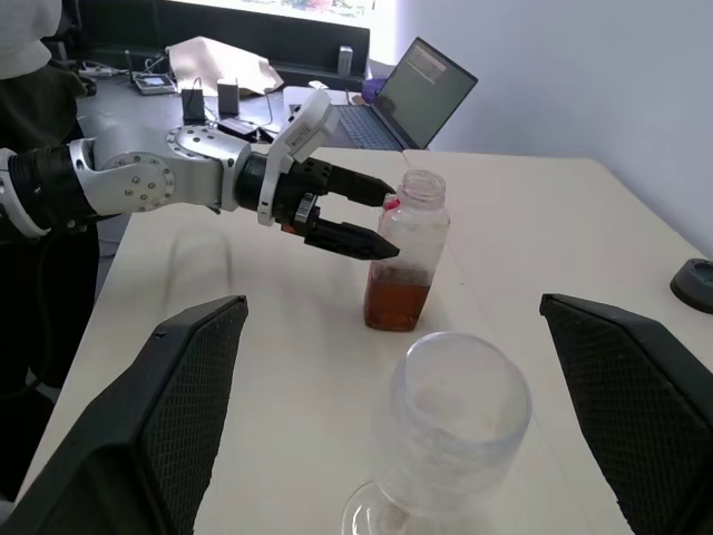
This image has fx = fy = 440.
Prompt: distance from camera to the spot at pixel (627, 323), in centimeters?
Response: 7.5 centimeters, roughly.

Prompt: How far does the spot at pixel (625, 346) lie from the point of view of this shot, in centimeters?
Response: Depth: 7.3 centimeters.

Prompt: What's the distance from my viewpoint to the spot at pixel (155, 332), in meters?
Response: Depth: 0.074 meters.

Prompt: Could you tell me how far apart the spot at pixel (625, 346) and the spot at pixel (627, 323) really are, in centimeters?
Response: I get 0.4 centimeters.

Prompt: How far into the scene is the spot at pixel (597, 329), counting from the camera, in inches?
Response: It's about 3.2 inches away.

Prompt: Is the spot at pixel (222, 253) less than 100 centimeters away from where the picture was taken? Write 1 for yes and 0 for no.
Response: 1

